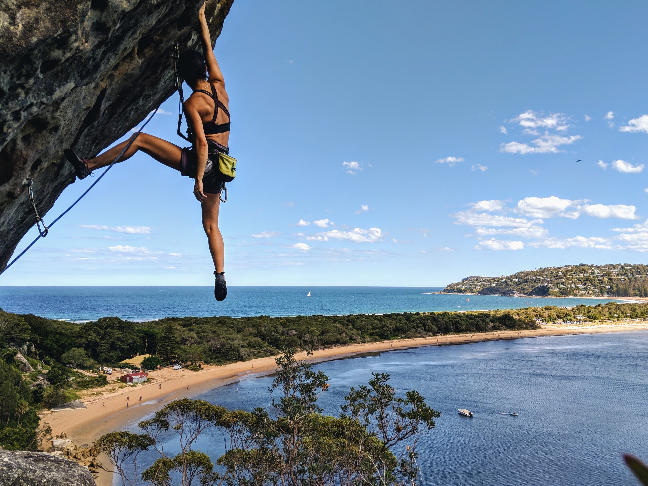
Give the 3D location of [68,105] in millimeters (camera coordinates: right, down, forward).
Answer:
(-2425, -1307, 3800)

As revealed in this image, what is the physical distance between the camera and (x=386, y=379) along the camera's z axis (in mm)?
13920

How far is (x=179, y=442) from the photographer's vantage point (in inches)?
1174

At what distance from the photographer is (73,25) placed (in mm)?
3138

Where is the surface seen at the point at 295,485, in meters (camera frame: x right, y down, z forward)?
(-0.84, 7.18, 11.91)

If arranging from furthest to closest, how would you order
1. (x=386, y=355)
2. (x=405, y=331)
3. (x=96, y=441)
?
(x=405, y=331), (x=386, y=355), (x=96, y=441)

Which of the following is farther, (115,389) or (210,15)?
(115,389)

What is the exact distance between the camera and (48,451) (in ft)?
71.4

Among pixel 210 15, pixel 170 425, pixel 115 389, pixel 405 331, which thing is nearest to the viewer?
pixel 210 15

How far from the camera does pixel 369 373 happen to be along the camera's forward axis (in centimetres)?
4888

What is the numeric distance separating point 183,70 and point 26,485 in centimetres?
704

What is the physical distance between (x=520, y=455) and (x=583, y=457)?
4365 millimetres

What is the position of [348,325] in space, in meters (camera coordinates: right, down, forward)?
(4.44, 15.11, 73.38)

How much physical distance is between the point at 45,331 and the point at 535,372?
58.6 meters

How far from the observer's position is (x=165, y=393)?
37733 mm

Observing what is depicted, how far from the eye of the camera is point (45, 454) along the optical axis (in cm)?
793

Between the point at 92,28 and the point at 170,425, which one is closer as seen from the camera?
the point at 92,28

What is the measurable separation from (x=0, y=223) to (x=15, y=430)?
896 inches

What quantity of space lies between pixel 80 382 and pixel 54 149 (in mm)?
39766

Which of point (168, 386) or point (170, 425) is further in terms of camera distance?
point (168, 386)

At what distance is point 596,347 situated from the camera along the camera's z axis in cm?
7118

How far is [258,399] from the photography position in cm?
3754

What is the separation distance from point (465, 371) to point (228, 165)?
55096 mm
